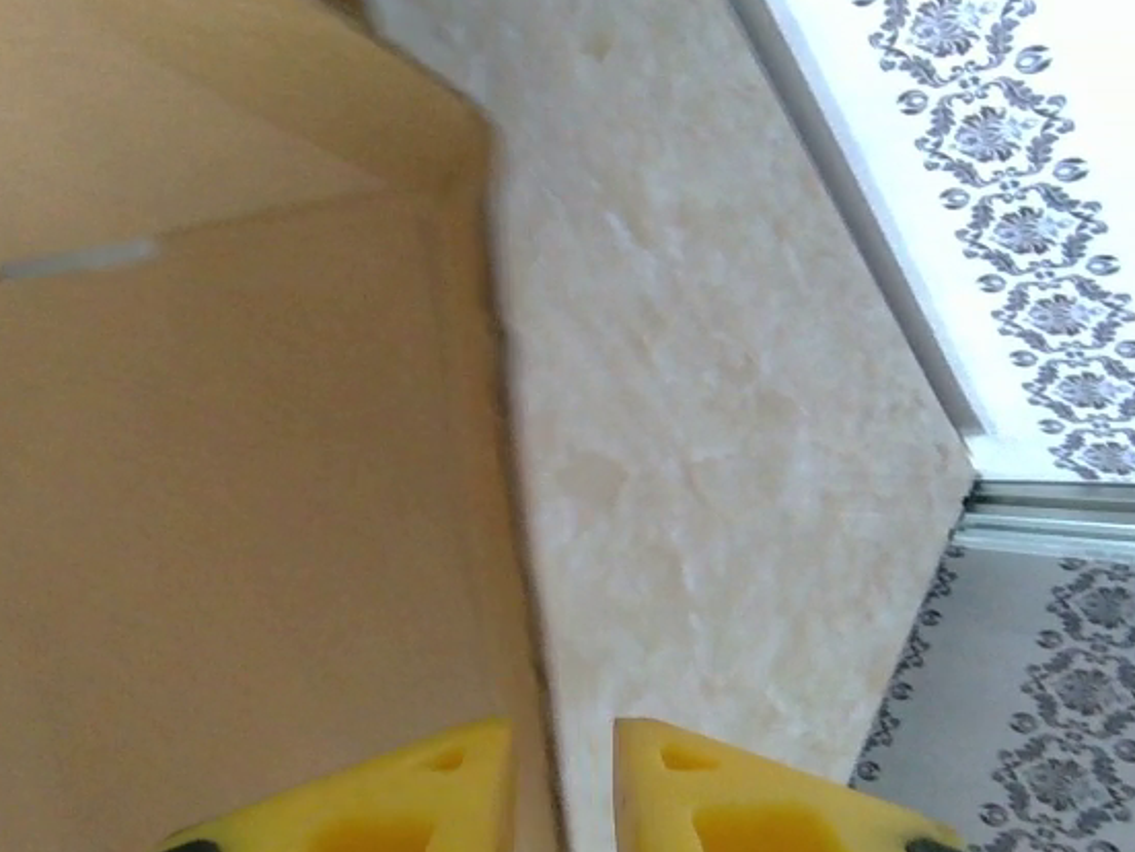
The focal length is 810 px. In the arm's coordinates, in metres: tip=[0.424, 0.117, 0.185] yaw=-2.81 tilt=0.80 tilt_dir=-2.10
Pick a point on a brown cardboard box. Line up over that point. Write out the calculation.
Brown cardboard box: pixel (212, 556)
Spot straight below the gripper: (190, 595)
Gap right in the image ≈ 0.005 m
Gap up in the image ≈ 0.010 m
Image right, in the arm's axes = (cos(yaw), sin(yaw)) = (cos(-2.81), sin(-2.81)) = (-0.946, -0.326)
Image up, in the arm's axes = (-sin(yaw), cos(yaw)) = (0.326, -0.946)
Move = gap right × image right + gap up × image up = 0.005 × (-0.946, -0.326) + 0.010 × (0.326, -0.946) = (-0.001, -0.011) m
Target = tip + move = (0.424, 0.117) + (-0.001, -0.011) = (0.423, 0.106) m
Length of the move = √((-0.001)² + (-0.011)²) = 0.011 m
Lined up before the move (within 0.02 m)? 0.011 < 0.02, so yes
